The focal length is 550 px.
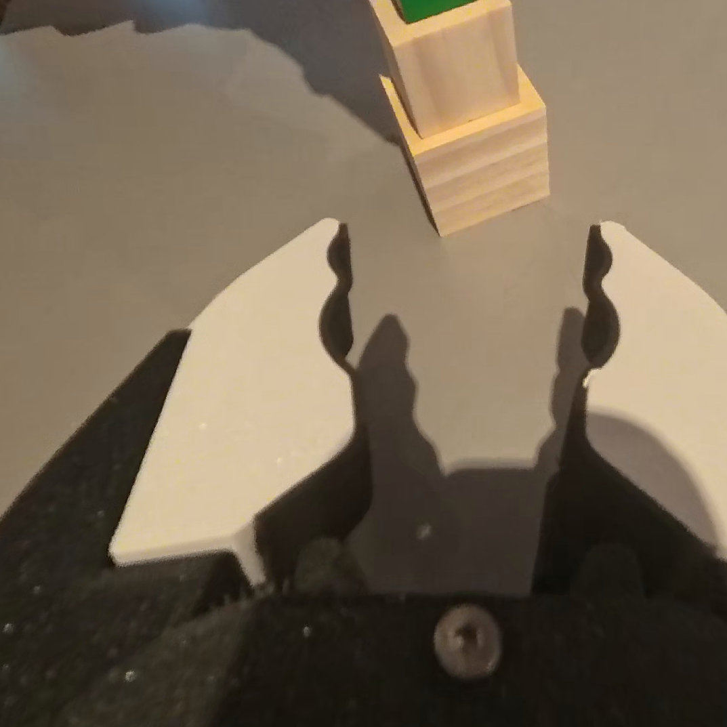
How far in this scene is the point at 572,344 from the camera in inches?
7.41

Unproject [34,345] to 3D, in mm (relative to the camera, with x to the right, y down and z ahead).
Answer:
(-134, -13, 270)

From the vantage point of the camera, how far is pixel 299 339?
9.3cm

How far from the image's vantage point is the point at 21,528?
0.075m

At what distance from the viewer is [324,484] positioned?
74 millimetres

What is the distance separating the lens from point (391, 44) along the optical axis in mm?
149

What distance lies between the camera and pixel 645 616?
5.2 centimetres

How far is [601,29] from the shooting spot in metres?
0.241

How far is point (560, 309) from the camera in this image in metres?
0.194

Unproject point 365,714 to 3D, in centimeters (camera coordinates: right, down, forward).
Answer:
(0.1, 2.8, 5.1)

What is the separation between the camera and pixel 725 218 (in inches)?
7.23

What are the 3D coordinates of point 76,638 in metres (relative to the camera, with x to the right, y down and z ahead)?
(-0.026, 0.025, 0.065)

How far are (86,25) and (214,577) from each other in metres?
0.443
